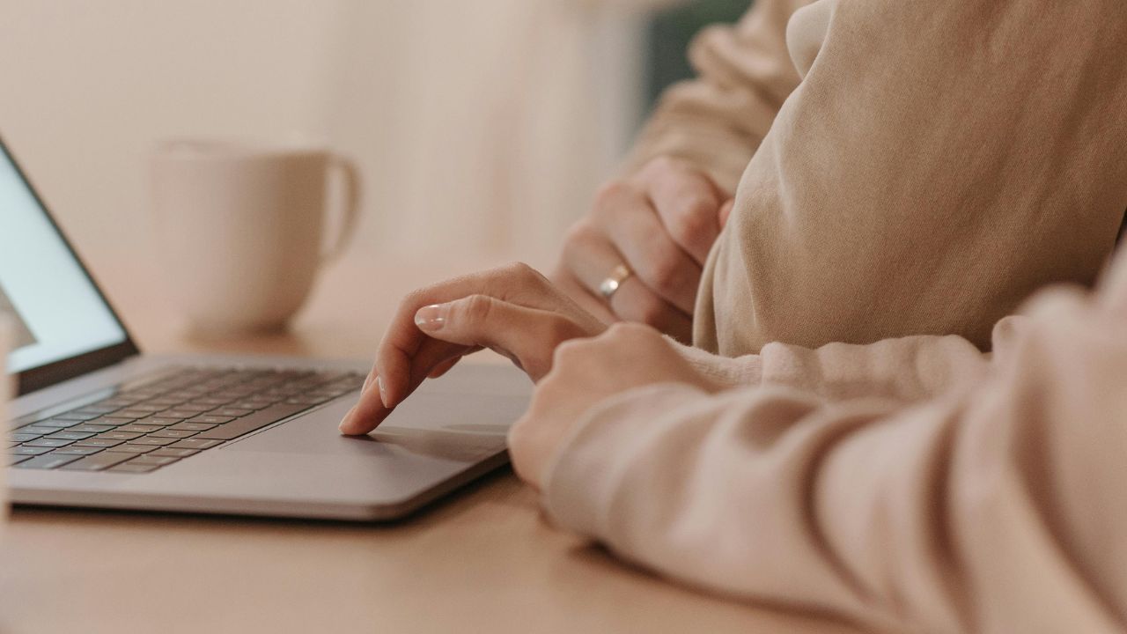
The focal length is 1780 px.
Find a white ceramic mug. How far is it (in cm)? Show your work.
Location: (246, 228)
Endpoints: (178, 302), (318, 149)
Apparent size = √((318 − 178)² + (302 − 149)²) = 207 px
True size ≈ 12.2 cm
Depth = focal length × true size ÷ apparent size = 1780 × 12.2 ÷ 207 = 104.9 cm
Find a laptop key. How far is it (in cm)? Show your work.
Location: (252, 422)
Endpoints: (193, 439), (308, 408)
Apparent size = √((308 − 193)² + (439 − 408)²) = 119 px
True size ≈ 5.0 cm
Depth = focal length × true size ÷ apparent size = 1780 × 5.0 ÷ 119 = 74.8 cm
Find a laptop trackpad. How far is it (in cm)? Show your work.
Location: (402, 429)
Endpoints: (224, 449), (522, 413)
Apparent size = √((522 − 224)² + (449 − 413)²) = 300 px
True size ≈ 12.3 cm
Depth = focal length × true size ÷ apparent size = 1780 × 12.3 ÷ 300 = 73.0 cm
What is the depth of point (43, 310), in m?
0.908
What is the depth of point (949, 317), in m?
0.724
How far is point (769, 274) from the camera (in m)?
0.735
